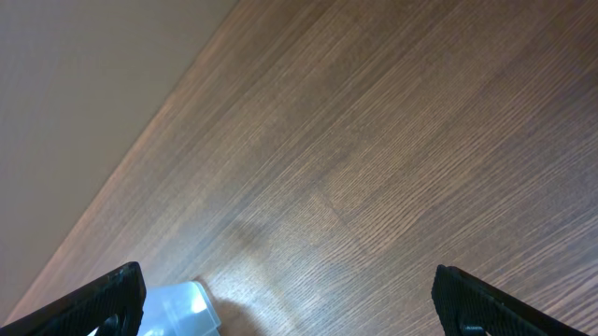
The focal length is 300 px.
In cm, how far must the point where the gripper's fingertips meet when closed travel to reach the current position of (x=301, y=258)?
27.1

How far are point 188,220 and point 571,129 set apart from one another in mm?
448

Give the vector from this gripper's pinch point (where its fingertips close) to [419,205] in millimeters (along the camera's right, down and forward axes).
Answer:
(125, 5, 214)

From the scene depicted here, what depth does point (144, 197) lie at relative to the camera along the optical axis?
483 mm

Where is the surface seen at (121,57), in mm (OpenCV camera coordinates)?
(-238, -150, 411)

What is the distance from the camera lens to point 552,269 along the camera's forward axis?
0.843ft

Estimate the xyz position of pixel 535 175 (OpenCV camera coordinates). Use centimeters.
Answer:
(21.5, 0.7, 27.0)

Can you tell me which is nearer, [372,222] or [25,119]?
[372,222]

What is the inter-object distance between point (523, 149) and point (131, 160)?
0.54 metres

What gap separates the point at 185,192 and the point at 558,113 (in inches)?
17.52

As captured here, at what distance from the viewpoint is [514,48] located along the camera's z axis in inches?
11.40

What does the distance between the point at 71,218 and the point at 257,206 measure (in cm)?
39.1

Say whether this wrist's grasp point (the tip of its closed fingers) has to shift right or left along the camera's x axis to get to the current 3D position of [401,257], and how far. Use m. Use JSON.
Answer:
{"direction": "right", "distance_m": 0.108}

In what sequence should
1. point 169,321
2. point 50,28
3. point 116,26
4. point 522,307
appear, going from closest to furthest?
point 522,307
point 50,28
point 116,26
point 169,321

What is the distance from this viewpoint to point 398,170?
0.32 metres

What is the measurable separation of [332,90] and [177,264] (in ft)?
1.07

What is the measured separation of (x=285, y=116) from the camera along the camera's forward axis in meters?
0.39

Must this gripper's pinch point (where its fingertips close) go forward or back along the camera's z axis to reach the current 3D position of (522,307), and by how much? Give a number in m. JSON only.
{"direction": "back", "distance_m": 0.029}

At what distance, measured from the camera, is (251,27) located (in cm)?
43.3

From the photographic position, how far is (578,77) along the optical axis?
0.872ft

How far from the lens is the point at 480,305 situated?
73mm

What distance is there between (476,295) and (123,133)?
536 mm

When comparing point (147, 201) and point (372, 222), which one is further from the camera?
point (147, 201)

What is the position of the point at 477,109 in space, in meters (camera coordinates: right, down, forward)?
(0.179, -0.056, 0.297)

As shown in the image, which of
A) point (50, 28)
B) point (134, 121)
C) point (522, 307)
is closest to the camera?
point (522, 307)

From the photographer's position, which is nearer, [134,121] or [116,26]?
[116,26]

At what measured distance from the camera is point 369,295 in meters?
0.32
